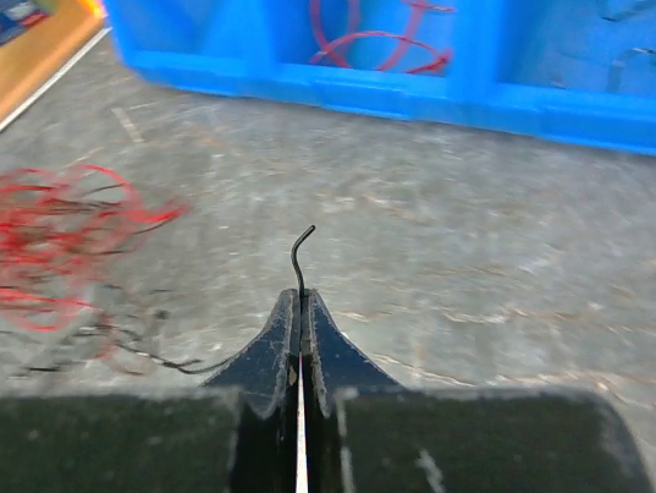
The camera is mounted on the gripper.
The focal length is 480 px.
Operator: How much extra depth does the spot at pixel <414, 56> have over the spot at pixel <488, 40>?
(A) 11.1 centimetres
(B) 17.1 centimetres
Robot: A
Operator: If I'm looking through this camera, how far away is the spot at pixel <28, 237>?
(A) 11.5 centimetres
(B) 93.4 centimetres
(C) 23.2 centimetres
(D) 46.5 centimetres
Robot: D
Operator: Between the spot at pixel <254, 176> and the spot at pixel <488, 40>, how far is it?
(A) 20.5 centimetres
(B) 3.8 centimetres
(C) 6.6 centimetres
(D) 11.7 centimetres
Robot: A
Operator: Report the depth value at the spot at pixel <356, 245>.
(A) 73.3 centimetres
(B) 34.6 centimetres
(C) 16.3 centimetres
Robot: B
